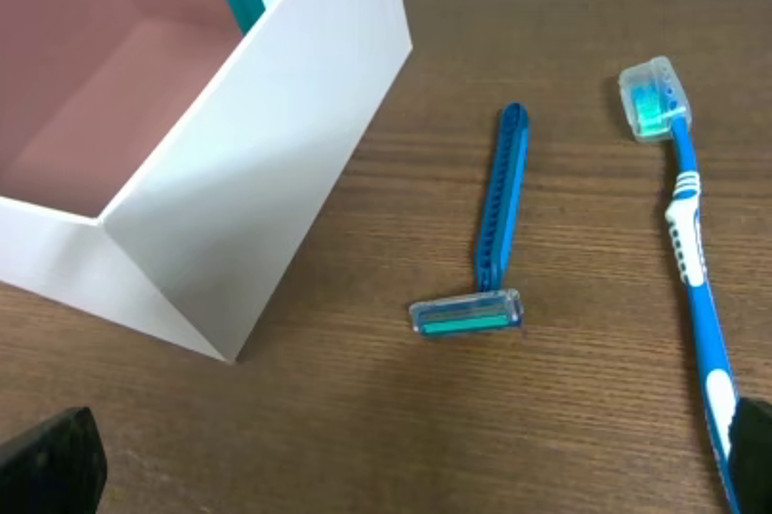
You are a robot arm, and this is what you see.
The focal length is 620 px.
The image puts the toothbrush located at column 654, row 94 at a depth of 260 millimeters.
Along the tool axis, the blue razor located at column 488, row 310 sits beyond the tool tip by 111 millimeters.
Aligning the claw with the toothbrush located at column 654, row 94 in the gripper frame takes 106 millimeters right and 9 millimeters up.
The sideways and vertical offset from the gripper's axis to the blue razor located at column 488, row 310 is 30 millimeters right and 49 millimeters down.
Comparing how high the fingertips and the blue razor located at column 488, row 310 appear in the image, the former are lower.
